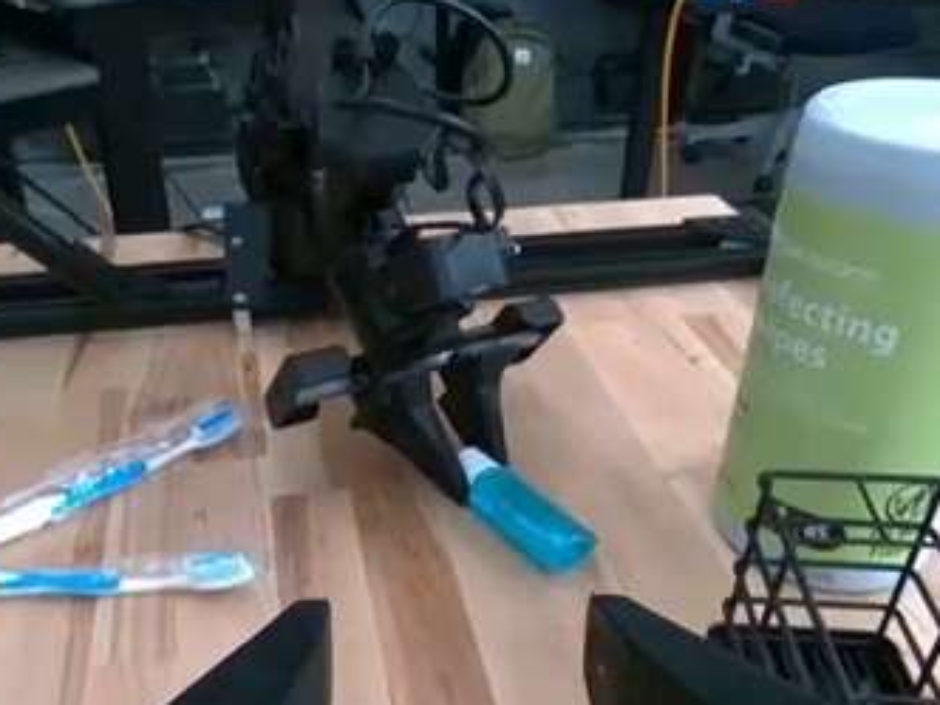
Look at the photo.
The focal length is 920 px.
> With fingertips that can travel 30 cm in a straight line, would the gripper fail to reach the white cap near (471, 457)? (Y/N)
Y
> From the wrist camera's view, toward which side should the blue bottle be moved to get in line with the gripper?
left
